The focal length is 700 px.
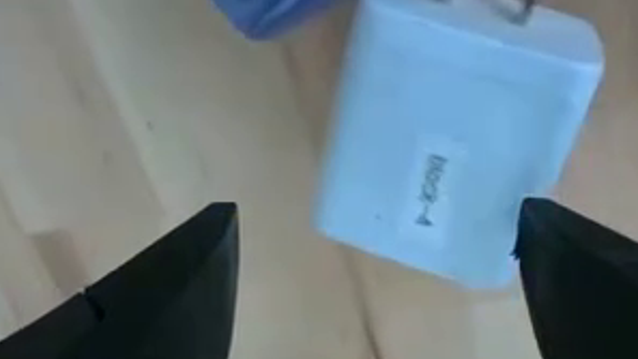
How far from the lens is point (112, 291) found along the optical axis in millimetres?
76

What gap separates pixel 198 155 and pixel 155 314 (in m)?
0.095

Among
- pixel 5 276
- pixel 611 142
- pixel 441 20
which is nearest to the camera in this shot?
pixel 441 20

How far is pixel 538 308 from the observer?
0.100 metres

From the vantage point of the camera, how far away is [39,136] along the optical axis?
17.3 cm

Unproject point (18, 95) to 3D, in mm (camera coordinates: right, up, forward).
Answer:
(-73, 20, 169)

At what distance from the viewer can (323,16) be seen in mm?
137

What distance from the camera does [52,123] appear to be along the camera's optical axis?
170 mm

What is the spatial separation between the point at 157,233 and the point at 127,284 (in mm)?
102

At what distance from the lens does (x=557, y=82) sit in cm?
10.3

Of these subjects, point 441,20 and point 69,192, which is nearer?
point 441,20

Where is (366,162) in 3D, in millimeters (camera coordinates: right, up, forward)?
(8, 3, 117)

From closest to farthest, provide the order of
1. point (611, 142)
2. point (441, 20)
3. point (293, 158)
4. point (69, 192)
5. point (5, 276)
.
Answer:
point (441, 20) < point (611, 142) < point (293, 158) < point (69, 192) < point (5, 276)

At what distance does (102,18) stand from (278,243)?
0.065m

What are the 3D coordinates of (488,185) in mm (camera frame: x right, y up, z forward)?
(28, -1, 114)

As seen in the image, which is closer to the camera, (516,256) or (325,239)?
(516,256)

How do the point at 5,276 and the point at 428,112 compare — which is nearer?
the point at 428,112

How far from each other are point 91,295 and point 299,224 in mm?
91

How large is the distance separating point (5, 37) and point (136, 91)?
0.113ft

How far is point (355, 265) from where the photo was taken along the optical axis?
6.51 inches

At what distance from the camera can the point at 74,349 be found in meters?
0.064

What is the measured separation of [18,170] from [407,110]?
11.6 centimetres

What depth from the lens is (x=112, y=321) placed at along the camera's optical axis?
0.069 metres
